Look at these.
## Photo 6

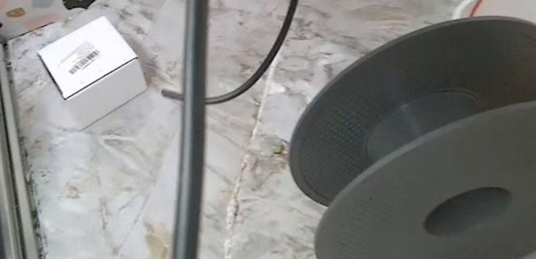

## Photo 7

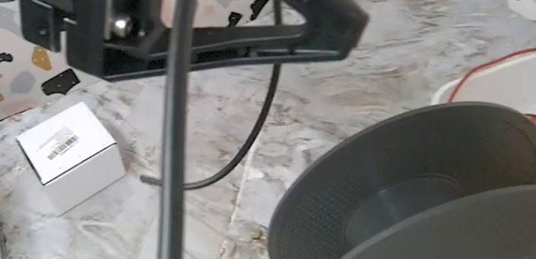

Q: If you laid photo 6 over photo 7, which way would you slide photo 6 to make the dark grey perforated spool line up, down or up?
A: Down.
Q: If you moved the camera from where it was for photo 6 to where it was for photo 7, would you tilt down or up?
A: Up.
